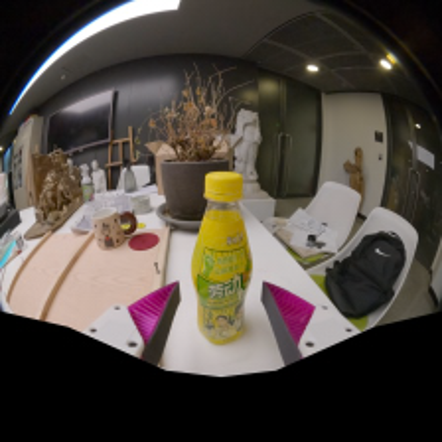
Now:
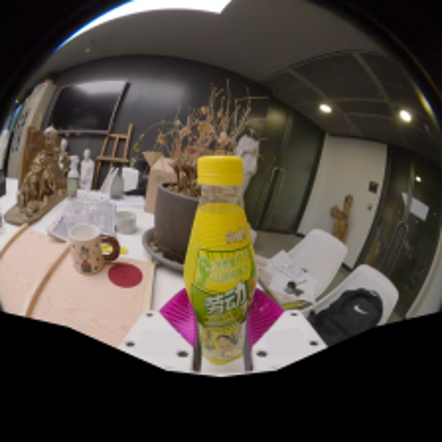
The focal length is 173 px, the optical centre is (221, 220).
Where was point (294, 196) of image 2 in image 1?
[306, 158]
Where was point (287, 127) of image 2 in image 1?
[281, 93]
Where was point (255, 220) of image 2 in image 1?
[272, 188]
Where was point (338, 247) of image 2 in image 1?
[352, 196]
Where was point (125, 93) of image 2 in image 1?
[115, 101]
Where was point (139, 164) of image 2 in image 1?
[147, 160]
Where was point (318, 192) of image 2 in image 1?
[328, 150]
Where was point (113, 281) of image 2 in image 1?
[133, 248]
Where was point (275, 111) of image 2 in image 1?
[266, 81]
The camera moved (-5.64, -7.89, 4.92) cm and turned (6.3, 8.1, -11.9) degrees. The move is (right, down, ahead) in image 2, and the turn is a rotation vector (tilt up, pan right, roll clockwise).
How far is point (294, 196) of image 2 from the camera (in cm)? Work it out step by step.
Same point in image 1: (306, 158)
Lens distortion: too large to triangulate
Depth by eye ≈ 352.5 cm
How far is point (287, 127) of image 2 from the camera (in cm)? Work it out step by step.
Same point in image 1: (281, 93)
Lens distortion: too large to triangulate
Depth by eye ≈ 287.3 cm
